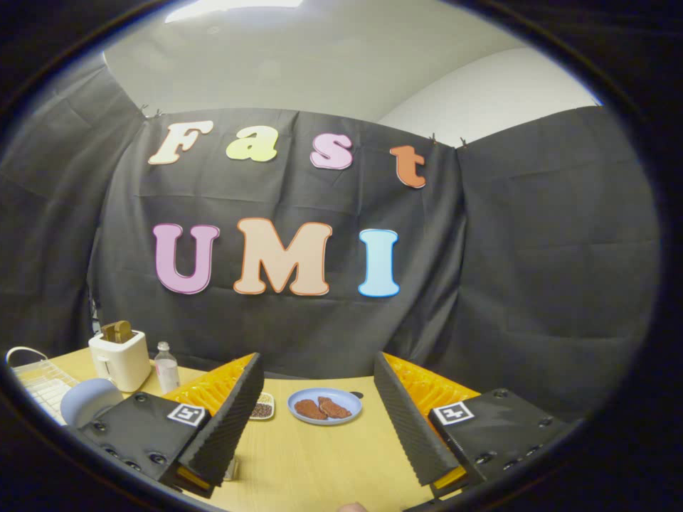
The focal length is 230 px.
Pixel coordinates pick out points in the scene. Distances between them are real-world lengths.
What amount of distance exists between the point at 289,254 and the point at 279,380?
50.0cm

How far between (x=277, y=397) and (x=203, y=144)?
119.5 centimetres

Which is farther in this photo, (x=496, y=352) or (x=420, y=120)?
(x=420, y=120)

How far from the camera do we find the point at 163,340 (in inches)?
25.59

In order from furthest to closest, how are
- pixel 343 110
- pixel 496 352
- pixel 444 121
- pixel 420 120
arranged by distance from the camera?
pixel 343 110 → pixel 420 120 → pixel 444 121 → pixel 496 352

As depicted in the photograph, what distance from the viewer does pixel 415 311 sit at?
2.782 feet

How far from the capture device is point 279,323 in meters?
0.761

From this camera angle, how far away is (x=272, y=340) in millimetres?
744

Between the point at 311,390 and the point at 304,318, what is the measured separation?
0.973 feet

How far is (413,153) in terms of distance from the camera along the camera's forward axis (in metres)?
1.016

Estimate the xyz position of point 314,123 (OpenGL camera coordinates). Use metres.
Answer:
(-0.120, 0.748, -0.964)

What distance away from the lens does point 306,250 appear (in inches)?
32.70

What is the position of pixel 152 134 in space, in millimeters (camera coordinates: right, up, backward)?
(-961, 754, -737)

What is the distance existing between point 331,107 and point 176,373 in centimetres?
247.4

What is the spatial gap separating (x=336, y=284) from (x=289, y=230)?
0.919 ft

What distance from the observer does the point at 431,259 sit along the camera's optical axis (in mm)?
876

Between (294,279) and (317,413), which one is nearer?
(317,413)

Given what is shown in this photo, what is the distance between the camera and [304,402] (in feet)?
1.611

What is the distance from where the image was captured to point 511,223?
2.402 feet

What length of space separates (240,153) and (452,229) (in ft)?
3.274

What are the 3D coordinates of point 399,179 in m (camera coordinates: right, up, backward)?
(0.261, 0.390, -0.967)

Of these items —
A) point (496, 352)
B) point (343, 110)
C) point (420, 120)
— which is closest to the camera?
point (496, 352)

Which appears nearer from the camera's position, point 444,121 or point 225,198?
point 225,198
